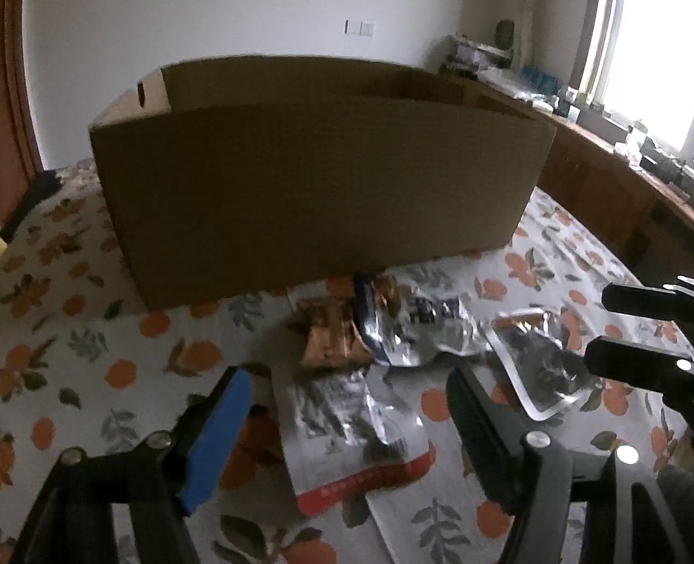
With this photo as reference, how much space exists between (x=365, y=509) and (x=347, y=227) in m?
0.16

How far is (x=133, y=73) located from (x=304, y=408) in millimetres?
1982

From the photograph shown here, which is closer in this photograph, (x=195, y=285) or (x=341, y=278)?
(x=195, y=285)

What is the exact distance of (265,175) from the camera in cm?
15.7

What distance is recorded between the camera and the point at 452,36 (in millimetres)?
1677

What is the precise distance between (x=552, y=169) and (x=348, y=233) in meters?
1.54

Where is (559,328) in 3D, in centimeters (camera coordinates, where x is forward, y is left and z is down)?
(20.2, -15.1, 3.3)

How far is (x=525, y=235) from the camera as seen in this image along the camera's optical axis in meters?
0.32

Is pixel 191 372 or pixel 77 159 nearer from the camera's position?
pixel 191 372

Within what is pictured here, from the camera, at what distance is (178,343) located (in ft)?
0.58

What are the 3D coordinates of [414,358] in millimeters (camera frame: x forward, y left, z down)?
(183, -38, 43)

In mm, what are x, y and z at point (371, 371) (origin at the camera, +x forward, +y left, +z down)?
(180, -13, 49)

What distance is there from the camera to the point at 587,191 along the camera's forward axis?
3.732 ft

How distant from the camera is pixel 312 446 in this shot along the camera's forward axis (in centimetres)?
12.7

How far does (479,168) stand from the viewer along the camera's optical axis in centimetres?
20.8

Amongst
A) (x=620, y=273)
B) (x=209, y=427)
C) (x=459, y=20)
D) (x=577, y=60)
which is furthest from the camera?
(x=459, y=20)

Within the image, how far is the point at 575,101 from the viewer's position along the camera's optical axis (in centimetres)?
129.7

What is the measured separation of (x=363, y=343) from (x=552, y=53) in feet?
7.18

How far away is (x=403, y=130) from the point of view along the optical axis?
16.6cm

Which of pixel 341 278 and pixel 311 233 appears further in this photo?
pixel 341 278

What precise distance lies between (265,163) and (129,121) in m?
0.07

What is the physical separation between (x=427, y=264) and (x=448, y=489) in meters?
0.17

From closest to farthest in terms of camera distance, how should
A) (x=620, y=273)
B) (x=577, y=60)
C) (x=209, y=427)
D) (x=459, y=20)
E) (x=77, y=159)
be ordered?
1. (x=209, y=427)
2. (x=620, y=273)
3. (x=577, y=60)
4. (x=77, y=159)
5. (x=459, y=20)
